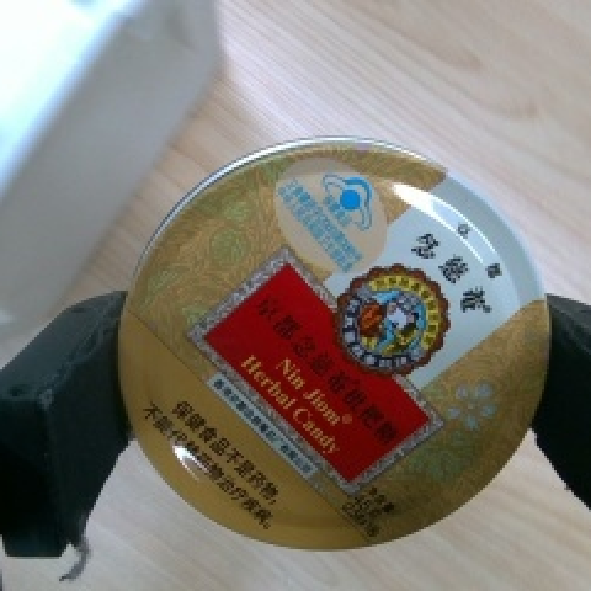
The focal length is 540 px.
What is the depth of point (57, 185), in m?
0.222
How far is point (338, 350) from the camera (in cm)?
7.9
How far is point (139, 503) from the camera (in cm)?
24.3
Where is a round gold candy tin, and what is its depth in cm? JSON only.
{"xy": [336, 321], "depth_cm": 7.8}
